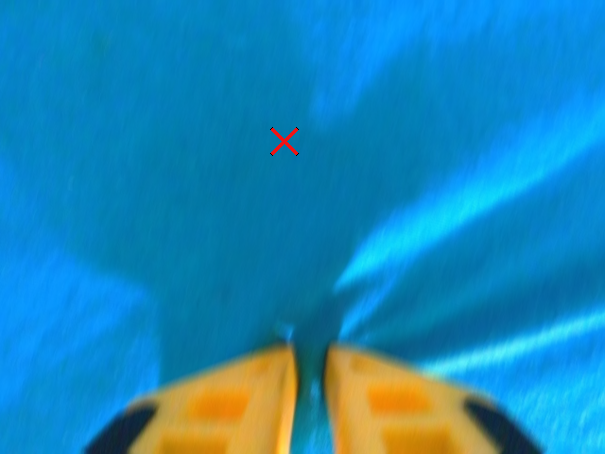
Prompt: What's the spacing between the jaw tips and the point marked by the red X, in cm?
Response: around 5.5 cm

